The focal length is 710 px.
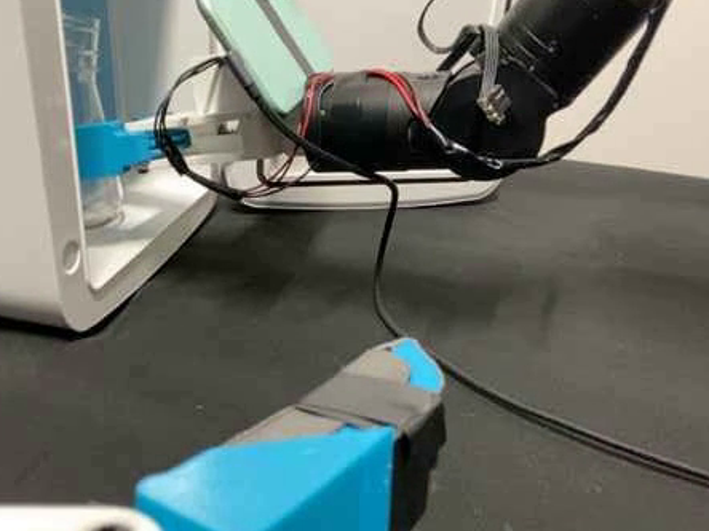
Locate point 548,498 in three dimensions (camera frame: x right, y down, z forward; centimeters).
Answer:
(8.6, 10.4, 32.3)

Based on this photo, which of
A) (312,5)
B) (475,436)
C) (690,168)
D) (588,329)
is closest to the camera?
(475,436)

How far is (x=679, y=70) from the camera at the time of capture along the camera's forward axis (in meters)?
0.768

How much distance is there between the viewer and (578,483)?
334mm

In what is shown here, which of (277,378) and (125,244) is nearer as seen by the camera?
(277,378)

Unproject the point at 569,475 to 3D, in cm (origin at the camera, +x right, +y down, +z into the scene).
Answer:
(9.9, 9.8, 33.9)

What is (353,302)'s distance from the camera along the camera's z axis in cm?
48.1

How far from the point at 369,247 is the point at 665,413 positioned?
25.0cm

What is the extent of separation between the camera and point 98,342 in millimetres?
407

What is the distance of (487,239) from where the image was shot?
60.3cm

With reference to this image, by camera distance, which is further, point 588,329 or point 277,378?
point 588,329

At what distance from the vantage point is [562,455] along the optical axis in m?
0.352

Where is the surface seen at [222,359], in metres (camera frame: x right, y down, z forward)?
(-0.075, 0.054, 0.402)

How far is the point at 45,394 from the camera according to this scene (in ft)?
1.168

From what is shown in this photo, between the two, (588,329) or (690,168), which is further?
(690,168)

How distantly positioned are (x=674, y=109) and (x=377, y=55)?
1.169 ft

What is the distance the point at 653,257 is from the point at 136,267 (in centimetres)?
40.2

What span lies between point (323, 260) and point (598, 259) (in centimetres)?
21.8

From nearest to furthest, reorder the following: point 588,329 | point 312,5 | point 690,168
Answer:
point 588,329 < point 312,5 < point 690,168

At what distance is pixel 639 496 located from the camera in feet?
1.086

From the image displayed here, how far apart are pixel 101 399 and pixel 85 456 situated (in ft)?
0.149

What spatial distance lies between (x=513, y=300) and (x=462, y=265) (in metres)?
0.062

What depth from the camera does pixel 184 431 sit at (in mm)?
341
